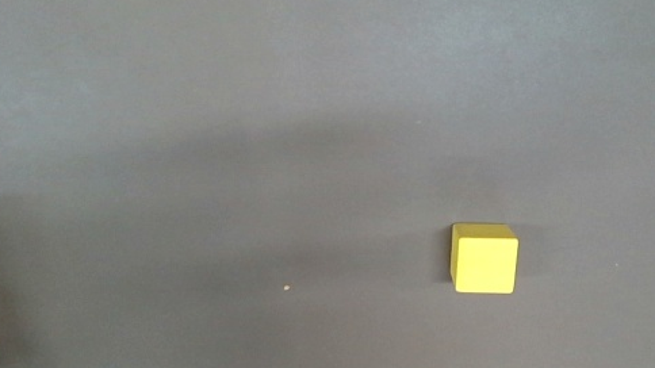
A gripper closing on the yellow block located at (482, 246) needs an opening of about 5 centimetres.
